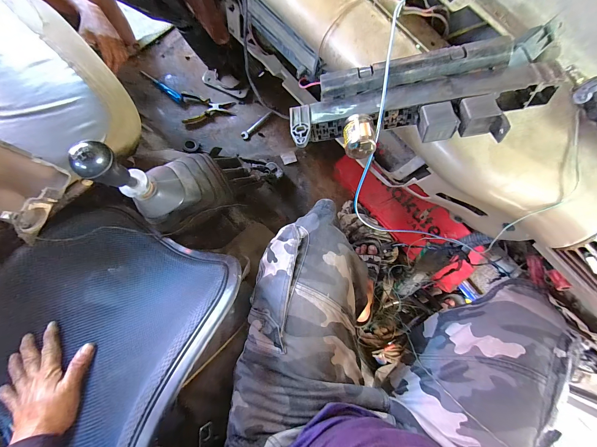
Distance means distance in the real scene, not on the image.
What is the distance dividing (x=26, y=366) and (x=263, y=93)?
0.888m

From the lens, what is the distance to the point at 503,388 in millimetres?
365

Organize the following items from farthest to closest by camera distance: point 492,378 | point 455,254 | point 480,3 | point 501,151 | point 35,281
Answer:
point 455,254 → point 35,281 → point 492,378 → point 480,3 → point 501,151

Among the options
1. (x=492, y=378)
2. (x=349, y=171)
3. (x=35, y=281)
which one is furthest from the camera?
(x=349, y=171)

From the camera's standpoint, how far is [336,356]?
38.7 centimetres

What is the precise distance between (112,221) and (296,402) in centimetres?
45.5

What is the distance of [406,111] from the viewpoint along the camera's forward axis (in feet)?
0.884

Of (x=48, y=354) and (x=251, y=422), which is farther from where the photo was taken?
(x=48, y=354)

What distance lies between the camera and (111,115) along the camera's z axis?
469mm

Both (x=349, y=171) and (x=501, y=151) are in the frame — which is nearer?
(x=501, y=151)

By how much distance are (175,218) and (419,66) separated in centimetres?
44.7

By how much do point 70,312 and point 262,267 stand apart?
33.2 centimetres

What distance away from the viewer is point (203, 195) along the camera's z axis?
19.57 inches

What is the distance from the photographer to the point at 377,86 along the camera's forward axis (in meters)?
0.275

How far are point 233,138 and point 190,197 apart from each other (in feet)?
1.582

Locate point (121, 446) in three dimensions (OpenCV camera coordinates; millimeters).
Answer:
(-186, 235, 267)

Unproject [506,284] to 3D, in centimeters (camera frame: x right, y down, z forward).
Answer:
(36.3, 10.7, 44.5)

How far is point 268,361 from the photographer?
37.1 centimetres

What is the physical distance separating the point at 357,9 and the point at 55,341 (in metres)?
0.648

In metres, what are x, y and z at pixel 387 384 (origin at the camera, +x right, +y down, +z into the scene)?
(0.168, 0.305, 0.483)

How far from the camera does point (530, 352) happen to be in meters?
0.369

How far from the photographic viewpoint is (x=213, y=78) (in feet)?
2.964

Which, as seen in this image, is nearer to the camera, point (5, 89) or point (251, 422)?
point (251, 422)
